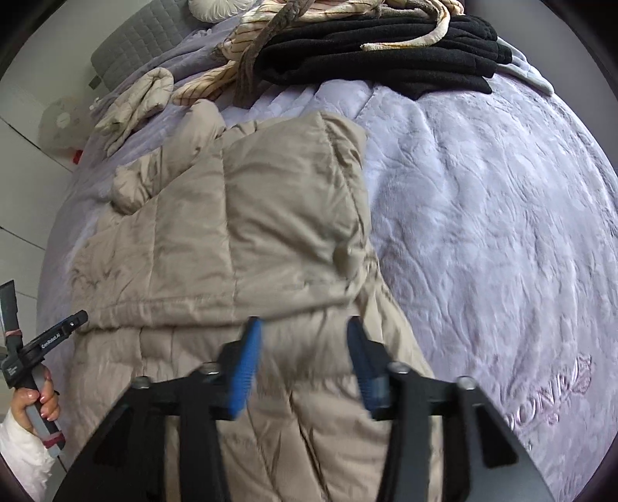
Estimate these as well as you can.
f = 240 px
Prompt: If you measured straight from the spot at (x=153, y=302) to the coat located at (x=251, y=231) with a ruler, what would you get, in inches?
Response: I'd say 4.7 in.

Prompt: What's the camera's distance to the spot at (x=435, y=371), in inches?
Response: The depth is 5.6 in.

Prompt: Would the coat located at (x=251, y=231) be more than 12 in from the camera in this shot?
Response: no

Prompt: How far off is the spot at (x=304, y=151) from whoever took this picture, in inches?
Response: Around 6.7 in.

